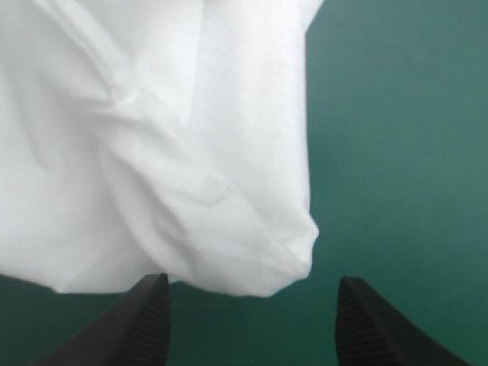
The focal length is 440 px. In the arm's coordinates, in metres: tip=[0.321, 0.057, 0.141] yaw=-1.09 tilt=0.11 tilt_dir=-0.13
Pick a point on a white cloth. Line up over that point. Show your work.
White cloth: at (136, 139)
Spot straight below the gripper: (244, 241)
Error right in the picture ~ -0.041 m
Error up in the picture ~ 0.038 m
Picture right, in the arm's axes = (cos(yaw), sin(yaw)) = (cos(-1.09), sin(-1.09)) = (0.462, -0.887)
Picture up, in the arm's axes = (-sin(yaw), cos(yaw)) = (0.887, 0.462)
Move = error right * picture right + error up * picture up = -0.041 * (0.462, -0.887) + 0.038 * (0.887, 0.462) = (0.015, 0.054) m
Goal = tip + move = (0.321, 0.057) + (0.015, 0.054) = (0.336, 0.111) m
Length of the move = sqrt(0.015**2 + 0.054**2) = 0.056 m
Lined up before moving (within 0.02 m)? 0.056 >= 0.02, so no
